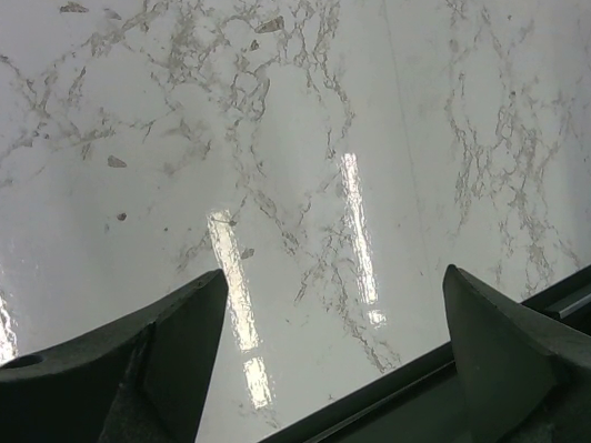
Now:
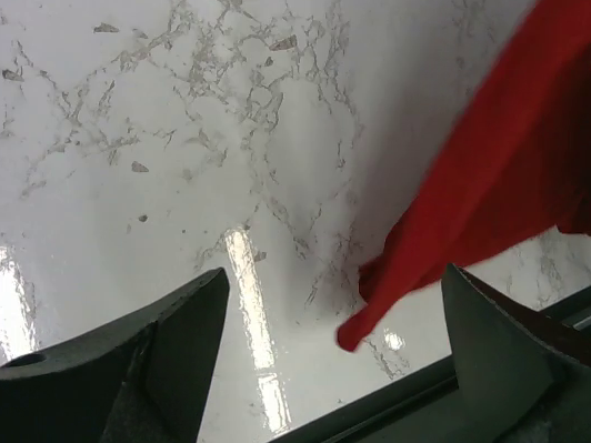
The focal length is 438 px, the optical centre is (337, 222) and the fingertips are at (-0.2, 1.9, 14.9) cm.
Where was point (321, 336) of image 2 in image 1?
[311, 333]
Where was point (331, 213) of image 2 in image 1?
[321, 206]
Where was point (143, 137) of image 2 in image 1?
[119, 128]
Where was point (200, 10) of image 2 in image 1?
out of view
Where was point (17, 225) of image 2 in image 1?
out of view
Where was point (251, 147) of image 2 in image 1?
[236, 137]
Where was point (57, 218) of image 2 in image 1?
[27, 219]
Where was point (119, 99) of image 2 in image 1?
[91, 87]
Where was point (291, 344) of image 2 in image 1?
[280, 343]
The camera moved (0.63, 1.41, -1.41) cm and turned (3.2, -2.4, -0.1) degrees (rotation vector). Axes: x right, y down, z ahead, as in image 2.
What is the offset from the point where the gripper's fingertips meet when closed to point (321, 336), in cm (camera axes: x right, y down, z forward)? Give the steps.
Same point in image 1: (311, 333)
Lens distortion: small
Without the rotation = (311, 333) rotated by (-3.2, 2.4, 0.1) degrees = (329, 359)
Disparity in y = 359 - 336 = 23 px
Pixels from centre = 359 - 222 = 137 px
Depth = (focal length * move down - pixels from centre * move ahead) / disparity = (438 * 1.41 - 137 * (-1.41)) / 23 = (617.58 - (-193.17)) / 23 = 810.75 / 23 = 35.2 cm
Right of the camera = (x - centre x) * depth / focal length = (321 - 337) * 35.2 / 438 = -1.3 cm
Down from the camera = (y - centre y) * depth / focal length = (336 - 222) * 35.2 / 438 = 9.2 cm
From the fingertips = (right, down, depth) - fingertips = (-1.3, 9.2, 35.2) - (-0.2, 1.9, 14.9) = (-1.1, 7.3, 20.3) cm
Would the fingertips close on that exact spot? no
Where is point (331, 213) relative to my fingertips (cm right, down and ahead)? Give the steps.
Same point in image 1: (321, 206)
Lens distortion: small
Without the rotation = (321, 206) rotated by (-3.2, 2.4, 0.1) degrees = (339, 230)
Disparity in y = 230 - 213 = 17 px
Pixels from centre = 230 - 222 = 8 px
Depth = (focal length * move down - pixels from centre * move ahead) / disparity = (438 * 1.41 - 8 * (-1.41)) / 17 = (617.58 - (-11.28)) / 17 = 628.86 / 17 = 37.0 cm
Right of the camera = (x - centre x) * depth / focal length = (331 - 337) * 37.0 / 438 = -0.5 cm
Down from the camera = (y - centre y) * depth / focal length = (213 - 222) * 37.0 / 438 = -0.8 cm
From the fingertips = (right, down, depth) - fingertips = (-0.5, -0.8, 37.0) - (-0.2, 1.9, 14.9) = (-0.3, -2.7, 22.1) cm
Would the fingertips close on that exact spot? no
